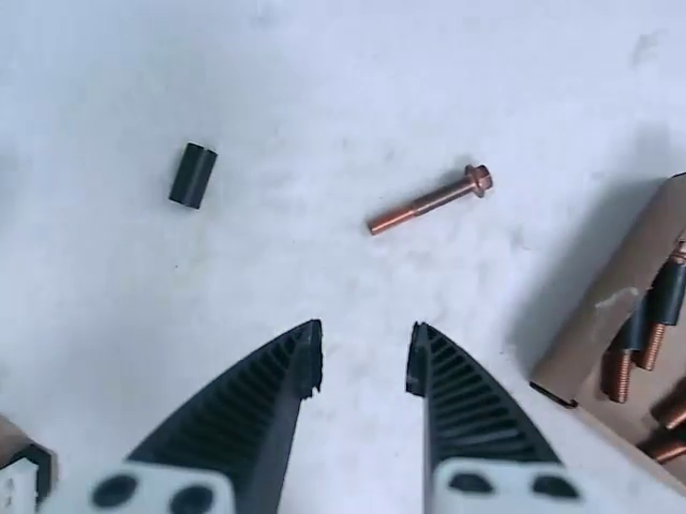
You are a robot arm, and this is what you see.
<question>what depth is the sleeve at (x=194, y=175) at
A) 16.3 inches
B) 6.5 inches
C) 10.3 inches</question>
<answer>C</answer>
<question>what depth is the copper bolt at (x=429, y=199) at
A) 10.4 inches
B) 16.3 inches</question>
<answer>A</answer>
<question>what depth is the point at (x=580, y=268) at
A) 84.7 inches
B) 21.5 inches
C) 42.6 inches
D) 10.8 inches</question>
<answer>D</answer>
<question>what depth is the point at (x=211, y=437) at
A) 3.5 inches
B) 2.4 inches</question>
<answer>A</answer>
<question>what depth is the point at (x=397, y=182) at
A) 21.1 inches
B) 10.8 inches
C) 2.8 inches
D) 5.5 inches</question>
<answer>B</answer>
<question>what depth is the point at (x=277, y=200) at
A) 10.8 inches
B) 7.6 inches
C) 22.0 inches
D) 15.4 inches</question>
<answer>A</answer>
